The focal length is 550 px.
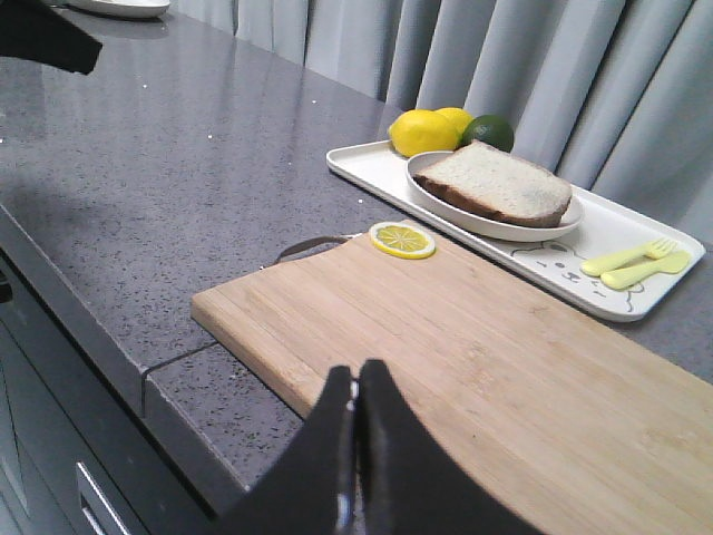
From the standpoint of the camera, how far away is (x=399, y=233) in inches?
19.06

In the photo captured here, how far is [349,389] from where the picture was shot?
0.099 m

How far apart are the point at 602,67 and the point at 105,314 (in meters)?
0.666

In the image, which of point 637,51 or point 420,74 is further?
point 420,74

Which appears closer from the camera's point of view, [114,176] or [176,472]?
[176,472]

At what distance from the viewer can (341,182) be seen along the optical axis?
2.023 ft

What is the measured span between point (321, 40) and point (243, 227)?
27.02 inches

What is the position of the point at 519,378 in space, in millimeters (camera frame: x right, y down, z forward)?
(105, 78, 348)

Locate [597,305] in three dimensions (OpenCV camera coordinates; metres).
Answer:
(0.201, 0.042, 0.453)

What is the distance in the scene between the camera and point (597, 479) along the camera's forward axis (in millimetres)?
287

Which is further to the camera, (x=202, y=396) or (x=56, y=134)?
(x=56, y=134)

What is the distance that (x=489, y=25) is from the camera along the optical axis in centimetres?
84.3

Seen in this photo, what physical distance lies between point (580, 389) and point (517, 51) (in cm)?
59.0

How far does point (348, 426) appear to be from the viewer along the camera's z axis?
86 mm

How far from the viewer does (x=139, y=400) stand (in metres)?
0.330

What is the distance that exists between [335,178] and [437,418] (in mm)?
367

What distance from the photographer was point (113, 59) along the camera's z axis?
861mm

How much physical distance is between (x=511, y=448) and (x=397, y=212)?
1.045 feet

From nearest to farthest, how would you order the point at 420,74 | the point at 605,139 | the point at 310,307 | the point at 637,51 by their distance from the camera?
the point at 310,307 → the point at 637,51 → the point at 605,139 → the point at 420,74

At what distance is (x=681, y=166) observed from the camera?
2.339 ft

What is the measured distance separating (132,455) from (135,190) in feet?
0.791

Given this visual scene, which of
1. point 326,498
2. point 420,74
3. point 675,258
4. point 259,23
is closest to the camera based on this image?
point 326,498

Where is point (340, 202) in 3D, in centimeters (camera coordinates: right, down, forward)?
(-1.3, -5.5, 57.0)
